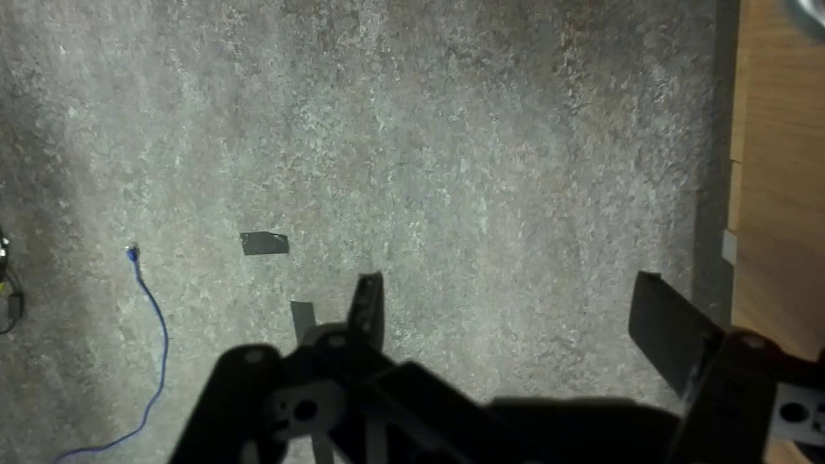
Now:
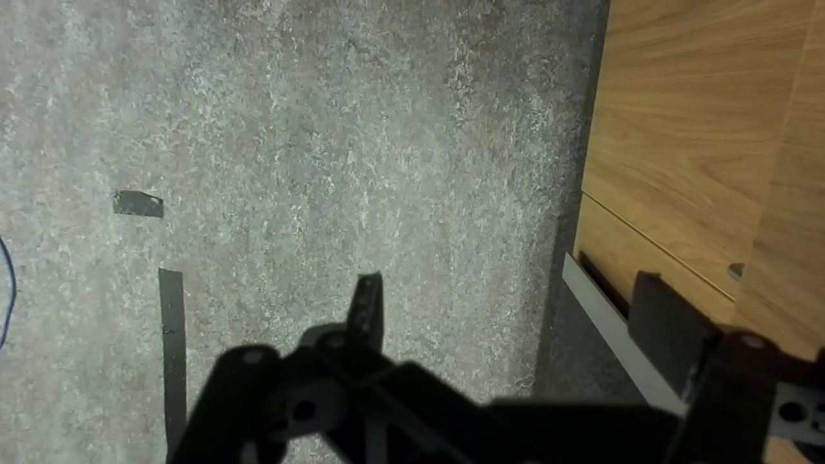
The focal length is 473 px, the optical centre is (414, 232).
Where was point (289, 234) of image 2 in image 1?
[411, 251]
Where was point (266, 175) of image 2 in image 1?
[381, 197]
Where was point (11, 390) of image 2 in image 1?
[175, 429]
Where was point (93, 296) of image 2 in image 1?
[235, 335]
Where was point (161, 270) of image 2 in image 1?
[293, 303]
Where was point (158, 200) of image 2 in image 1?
[283, 236]
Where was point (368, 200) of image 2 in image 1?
[487, 206]
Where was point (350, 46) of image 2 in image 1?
[451, 54]
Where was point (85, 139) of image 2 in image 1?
[211, 190]
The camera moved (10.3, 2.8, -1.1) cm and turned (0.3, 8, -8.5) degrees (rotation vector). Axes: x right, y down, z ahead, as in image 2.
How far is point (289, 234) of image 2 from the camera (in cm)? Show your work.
In image 1: (411, 251)
Lens distortion: small
With the camera's turn undone = (411, 251) rotated by (-0.3, -8, 8.5) degrees = (342, 248)
Disparity in x = 342 - 289 = 53 px
Pixels from centre = 342 - 414 = -72 px
Depth = (focal length · move right - pixels from centre · move ahead) / disparity = (473 · 10.3 - (-72) · (-1.1)) / 53 = (4871.9 - 79.2) / 53 = 4792.7 / 53 = 90.4 cm
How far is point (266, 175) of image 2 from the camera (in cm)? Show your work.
In image 1: (381, 197)
Lens distortion: small
With the camera's turn undone = (381, 197) rotated by (-0.3, -8, 8.5) degrees = (319, 189)
Disparity in x = 319 - 266 = 53 px
Pixels from centre = 319 - 414 = -95 px
Depth = (focal length · move right - pixels from centre · move ahead) / disparity = (473 · 10.3 - (-95) · (-1.1)) / 53 = (4871.9 - 104.5) / 53 = 4767.4 / 53 = 90.0 cm
